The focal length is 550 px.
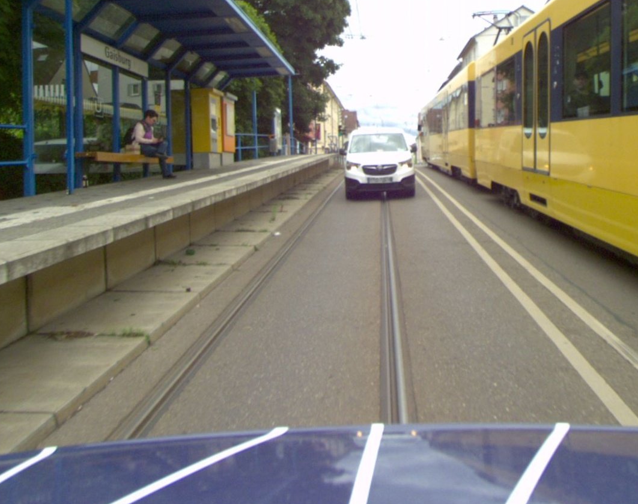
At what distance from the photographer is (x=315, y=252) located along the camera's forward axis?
27.7ft

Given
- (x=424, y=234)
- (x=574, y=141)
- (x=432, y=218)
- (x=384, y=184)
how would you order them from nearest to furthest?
1. (x=574, y=141)
2. (x=424, y=234)
3. (x=432, y=218)
4. (x=384, y=184)

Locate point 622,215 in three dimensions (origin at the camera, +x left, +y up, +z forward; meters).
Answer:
(-2.81, 0.32, 4.76)

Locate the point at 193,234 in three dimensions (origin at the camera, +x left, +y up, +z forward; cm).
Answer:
(177, 30, 831)

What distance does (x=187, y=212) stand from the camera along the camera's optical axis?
6258 millimetres

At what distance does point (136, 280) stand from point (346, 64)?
2843cm

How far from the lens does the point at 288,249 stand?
343 inches

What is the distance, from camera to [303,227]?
35.6 ft

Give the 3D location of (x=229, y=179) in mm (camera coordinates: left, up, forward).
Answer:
(1781, 1542, 11491)

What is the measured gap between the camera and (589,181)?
5464mm

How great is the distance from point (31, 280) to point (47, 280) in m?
0.14

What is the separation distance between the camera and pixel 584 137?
5.50 metres

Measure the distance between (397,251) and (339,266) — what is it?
1.24m

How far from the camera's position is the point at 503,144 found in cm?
947

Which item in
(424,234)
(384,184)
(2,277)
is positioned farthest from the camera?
(384,184)

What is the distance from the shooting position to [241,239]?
914 centimetres

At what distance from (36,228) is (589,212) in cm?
566

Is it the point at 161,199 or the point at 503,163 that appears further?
the point at 503,163

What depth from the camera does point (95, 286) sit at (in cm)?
568

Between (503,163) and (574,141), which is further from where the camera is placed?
(503,163)

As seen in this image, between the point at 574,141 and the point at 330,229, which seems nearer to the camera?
the point at 574,141

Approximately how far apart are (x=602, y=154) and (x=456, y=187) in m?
11.9

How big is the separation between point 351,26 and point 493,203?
83.1 ft
